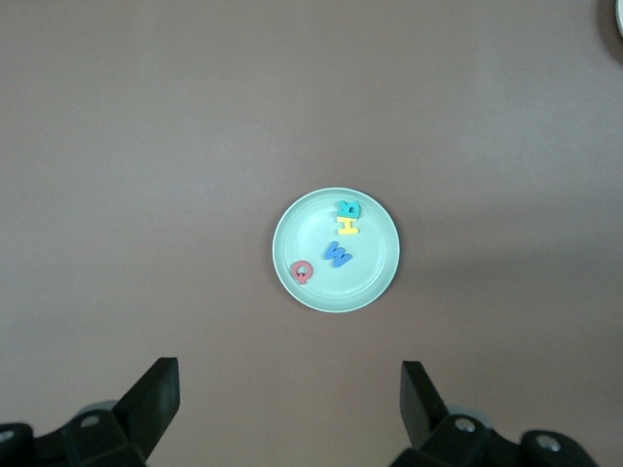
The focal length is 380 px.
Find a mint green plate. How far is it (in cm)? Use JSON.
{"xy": [343, 289], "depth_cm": 61.7}
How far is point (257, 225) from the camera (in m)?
0.619
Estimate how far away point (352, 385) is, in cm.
64.6
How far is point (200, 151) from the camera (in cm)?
60.9
